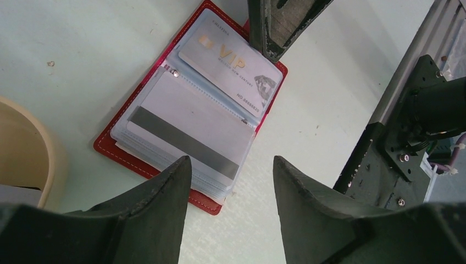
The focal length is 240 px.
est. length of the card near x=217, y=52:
8.8 cm.
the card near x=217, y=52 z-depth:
20.2 cm.
